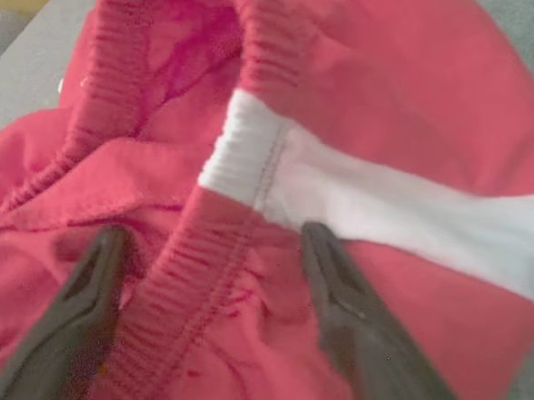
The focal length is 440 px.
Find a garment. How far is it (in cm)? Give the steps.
Pixel: (301, 86)
Edge pixels: (1, 132), (533, 341)
Apparent size = √((533 − 1)² + (341 − 132)²) = 572 px
Real size ≈ 14.0 cm
Distance from the camera = focal length × real size / apparent size = 440 × 14.0 / 572 = 10.8 cm
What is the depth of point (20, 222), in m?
0.104
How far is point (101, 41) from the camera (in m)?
0.110
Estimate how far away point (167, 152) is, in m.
0.105
